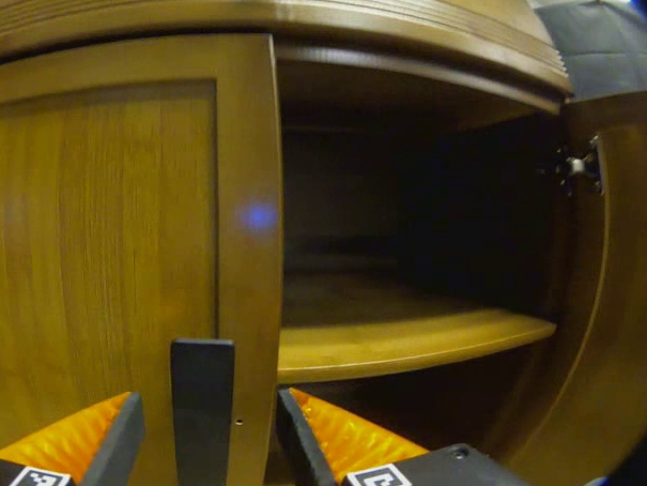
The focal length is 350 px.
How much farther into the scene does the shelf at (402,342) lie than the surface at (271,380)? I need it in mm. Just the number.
59

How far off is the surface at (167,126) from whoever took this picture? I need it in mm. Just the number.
162

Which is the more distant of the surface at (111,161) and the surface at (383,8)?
surface at (383,8)

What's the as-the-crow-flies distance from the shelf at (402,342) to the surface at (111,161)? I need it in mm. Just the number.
250

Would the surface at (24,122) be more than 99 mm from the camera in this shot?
yes

